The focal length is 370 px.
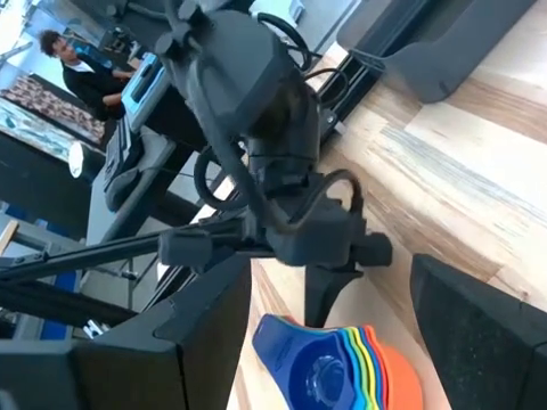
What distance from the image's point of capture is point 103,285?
2.896 meters

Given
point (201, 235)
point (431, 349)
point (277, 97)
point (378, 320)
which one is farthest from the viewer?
point (378, 320)

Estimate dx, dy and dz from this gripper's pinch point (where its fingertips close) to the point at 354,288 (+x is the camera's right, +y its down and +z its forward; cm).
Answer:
(5.7, 5.8, 23.1)

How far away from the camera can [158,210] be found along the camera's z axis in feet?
2.850

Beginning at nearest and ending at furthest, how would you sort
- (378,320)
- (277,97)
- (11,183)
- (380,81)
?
(277,97) → (378,320) → (380,81) → (11,183)

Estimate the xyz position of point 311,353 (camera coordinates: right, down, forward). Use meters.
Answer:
(0.027, 0.104, 0.256)

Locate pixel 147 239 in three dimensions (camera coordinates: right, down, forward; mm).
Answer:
(-161, 45, 491)

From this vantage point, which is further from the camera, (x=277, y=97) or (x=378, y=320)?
(x=378, y=320)

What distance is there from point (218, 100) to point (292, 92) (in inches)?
2.11

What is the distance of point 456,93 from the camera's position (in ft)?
1.161

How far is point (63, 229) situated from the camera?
3283mm

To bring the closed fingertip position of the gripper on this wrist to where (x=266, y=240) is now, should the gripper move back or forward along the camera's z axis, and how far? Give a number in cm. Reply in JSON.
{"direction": "forward", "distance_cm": 16.8}

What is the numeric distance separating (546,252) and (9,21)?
525.6 centimetres

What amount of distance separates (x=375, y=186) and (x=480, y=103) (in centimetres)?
12.4

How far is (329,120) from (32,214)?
11.241 ft

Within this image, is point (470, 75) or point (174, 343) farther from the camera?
point (470, 75)

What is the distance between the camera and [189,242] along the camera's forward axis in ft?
0.846

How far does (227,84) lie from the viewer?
0.735 ft

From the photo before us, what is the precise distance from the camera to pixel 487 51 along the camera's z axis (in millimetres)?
342

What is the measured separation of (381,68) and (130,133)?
77.2 cm

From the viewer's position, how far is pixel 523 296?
229 millimetres

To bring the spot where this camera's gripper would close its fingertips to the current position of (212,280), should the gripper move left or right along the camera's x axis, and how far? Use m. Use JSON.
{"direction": "left", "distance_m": 0.033}

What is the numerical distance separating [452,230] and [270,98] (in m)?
0.182

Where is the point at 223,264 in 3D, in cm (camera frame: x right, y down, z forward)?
(-1.2, 1.5, 9.6)

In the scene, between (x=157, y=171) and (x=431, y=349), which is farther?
(x=157, y=171)

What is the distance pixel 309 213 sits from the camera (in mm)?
236

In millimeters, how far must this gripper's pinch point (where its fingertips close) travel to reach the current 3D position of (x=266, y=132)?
167
